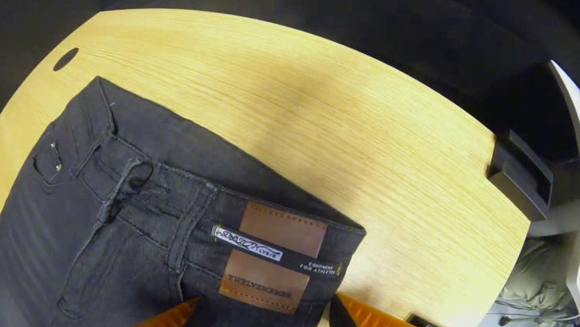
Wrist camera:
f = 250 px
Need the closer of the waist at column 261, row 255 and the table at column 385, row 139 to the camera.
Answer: That's the waist.
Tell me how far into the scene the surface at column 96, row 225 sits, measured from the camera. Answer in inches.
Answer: About 5.4 inches.
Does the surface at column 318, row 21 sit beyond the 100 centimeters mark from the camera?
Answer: nope
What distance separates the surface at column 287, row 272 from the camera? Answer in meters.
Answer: About 0.129 meters from the camera.
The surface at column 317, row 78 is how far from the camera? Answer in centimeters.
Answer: About 20.0 centimeters.
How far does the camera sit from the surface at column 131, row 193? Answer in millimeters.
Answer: About 151 millimeters from the camera.
